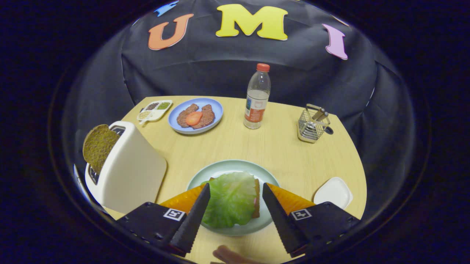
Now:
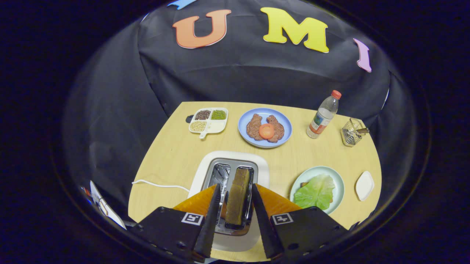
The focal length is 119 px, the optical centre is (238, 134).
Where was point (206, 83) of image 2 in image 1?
[167, 79]
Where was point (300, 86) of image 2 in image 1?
hidden
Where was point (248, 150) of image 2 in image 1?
[171, 136]
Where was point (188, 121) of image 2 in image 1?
[140, 112]
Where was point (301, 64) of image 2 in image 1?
[255, 54]
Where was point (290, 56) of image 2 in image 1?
[244, 48]
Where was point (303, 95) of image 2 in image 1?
hidden
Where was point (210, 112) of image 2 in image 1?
[158, 104]
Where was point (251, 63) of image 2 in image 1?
[204, 58]
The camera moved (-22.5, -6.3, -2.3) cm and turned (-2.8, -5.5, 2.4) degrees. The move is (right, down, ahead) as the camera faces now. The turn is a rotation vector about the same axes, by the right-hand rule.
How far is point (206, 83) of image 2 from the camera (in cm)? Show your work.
Same point in image 1: (167, 79)
Lens distortion: too large to triangulate
Depth by eye ≈ 60.3 cm
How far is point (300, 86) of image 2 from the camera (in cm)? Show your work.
Same point in image 1: hidden, so can't triangulate
Depth by eye ≈ 55.6 cm
